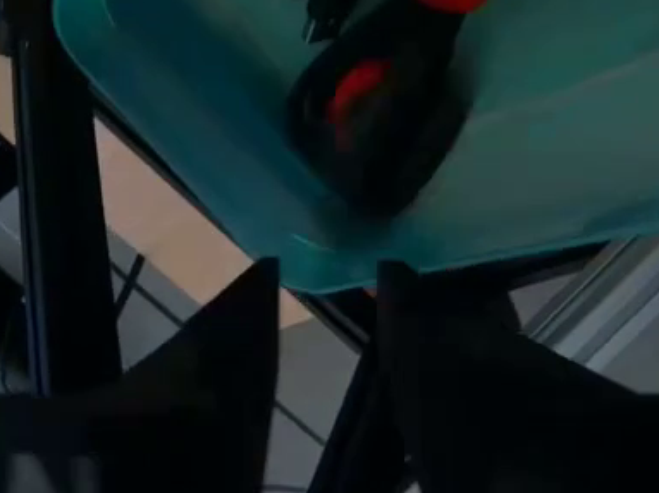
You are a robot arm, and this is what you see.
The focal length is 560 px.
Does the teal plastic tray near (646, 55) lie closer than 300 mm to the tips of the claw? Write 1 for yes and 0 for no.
1
